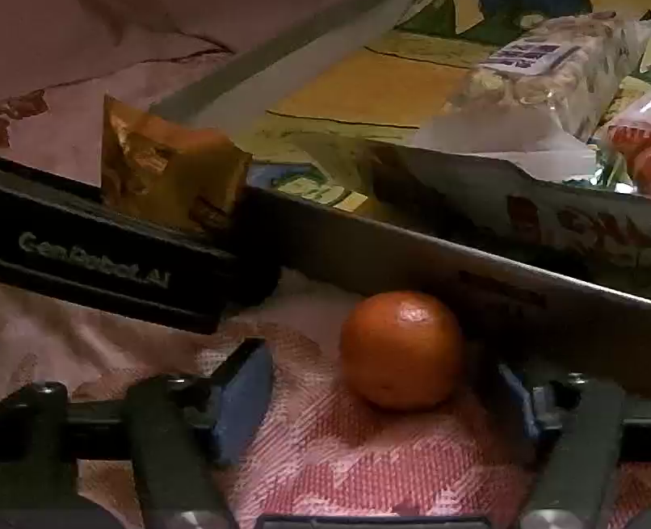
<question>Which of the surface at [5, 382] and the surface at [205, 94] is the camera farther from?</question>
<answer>the surface at [205, 94]</answer>
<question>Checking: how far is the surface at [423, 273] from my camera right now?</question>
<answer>6.2 inches</answer>
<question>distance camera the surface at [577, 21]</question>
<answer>8.4 inches</answer>
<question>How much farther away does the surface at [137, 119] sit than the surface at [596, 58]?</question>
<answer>1.5 inches</answer>
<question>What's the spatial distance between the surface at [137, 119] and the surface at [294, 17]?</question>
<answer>10.8 inches</answer>
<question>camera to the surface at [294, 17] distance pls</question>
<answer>17.7 inches</answer>
